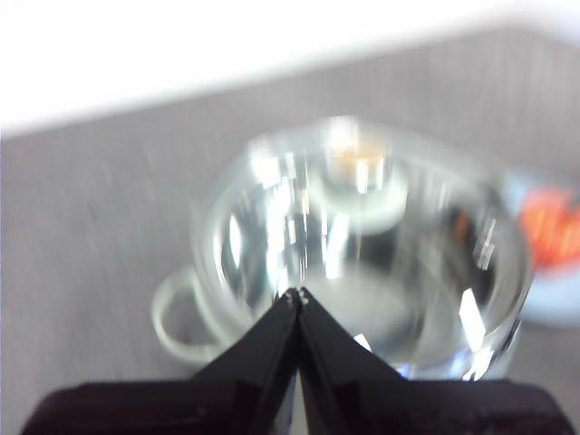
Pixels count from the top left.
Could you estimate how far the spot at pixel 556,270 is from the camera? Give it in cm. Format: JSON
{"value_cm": 41.7}

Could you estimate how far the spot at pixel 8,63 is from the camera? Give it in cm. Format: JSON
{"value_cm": 62.6}

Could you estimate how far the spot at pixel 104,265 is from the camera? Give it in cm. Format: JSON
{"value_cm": 46.7}

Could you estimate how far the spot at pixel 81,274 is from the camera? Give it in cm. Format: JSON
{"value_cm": 46.0}

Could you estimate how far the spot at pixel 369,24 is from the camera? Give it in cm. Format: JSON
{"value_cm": 86.0}

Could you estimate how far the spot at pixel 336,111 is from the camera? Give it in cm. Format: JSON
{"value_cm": 70.3}

